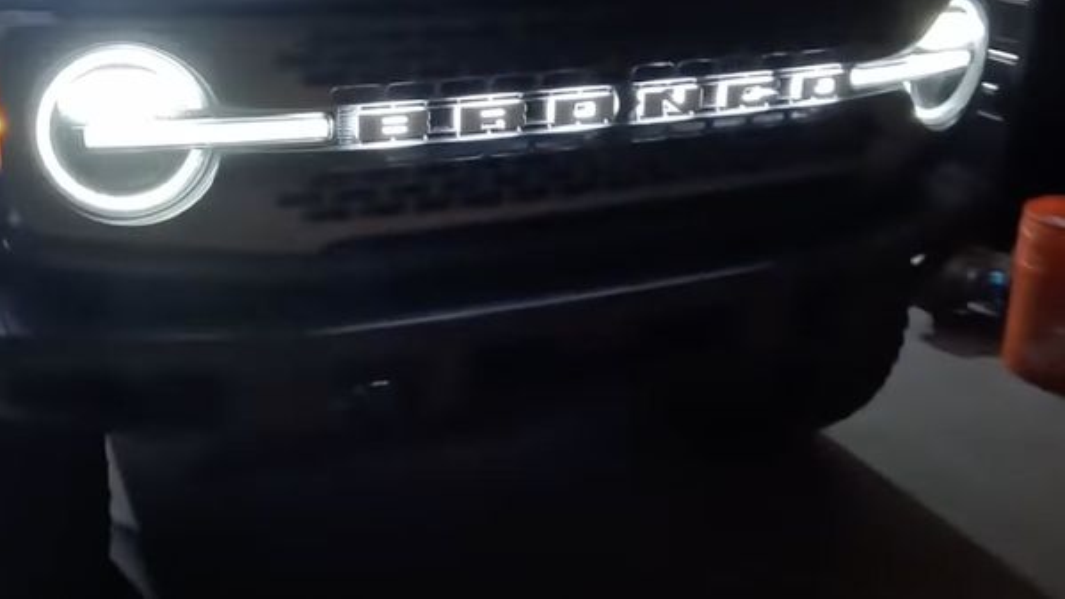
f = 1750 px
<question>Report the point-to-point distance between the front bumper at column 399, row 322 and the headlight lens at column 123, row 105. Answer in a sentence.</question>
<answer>The distance from the front bumper at column 399, row 322 to the headlight lens at column 123, row 105 is 1.5 ft.</answer>
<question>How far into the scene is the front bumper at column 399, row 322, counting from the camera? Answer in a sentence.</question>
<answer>The front bumper at column 399, row 322 appears at a camera distance of 7.6 ft.</answer>
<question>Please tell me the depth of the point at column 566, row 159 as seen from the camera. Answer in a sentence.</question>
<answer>The z-distance from the camera to the point at column 566, row 159 is 8.0 ft.</answer>
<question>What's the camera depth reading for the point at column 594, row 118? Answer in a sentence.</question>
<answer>In camera coordinates, the point at column 594, row 118 has a depth of 7.9 ft.</answer>
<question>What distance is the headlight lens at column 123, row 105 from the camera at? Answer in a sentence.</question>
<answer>Along the camera's viewing axis, the headlight lens at column 123, row 105 is 7.3 ft out.</answer>
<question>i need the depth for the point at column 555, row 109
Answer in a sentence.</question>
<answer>The image puts the point at column 555, row 109 at a depth of 7.8 ft.</answer>
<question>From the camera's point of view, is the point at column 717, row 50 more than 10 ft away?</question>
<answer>no</answer>
